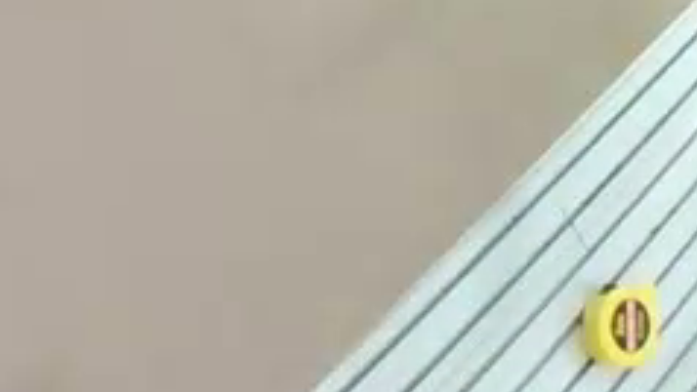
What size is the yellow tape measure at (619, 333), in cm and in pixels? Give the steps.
True span ≈ 5.8 cm
Edges: (619, 285), (619, 367)
Span in the image = 367 - 285 = 82 px
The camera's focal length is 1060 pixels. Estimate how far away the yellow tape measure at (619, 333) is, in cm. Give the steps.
Distance = focal length × true span / span in the image = 1060 × 5.8 / 82 = 75.0 cm
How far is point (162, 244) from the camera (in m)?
0.45
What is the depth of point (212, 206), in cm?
46.4
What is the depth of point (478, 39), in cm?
55.4
